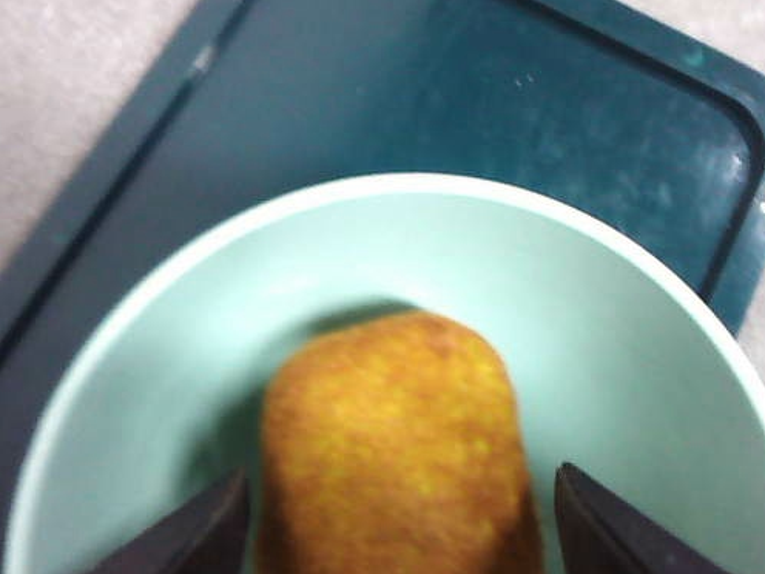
Quick one: depth of the mint-green bowl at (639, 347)?
132 mm

Does the hand's line of travel pass the mint-green bowl at a distance of 27 mm or less? (yes/no)
no

how far left-right is the golden oval fruit relative to the hand
left: 2 mm

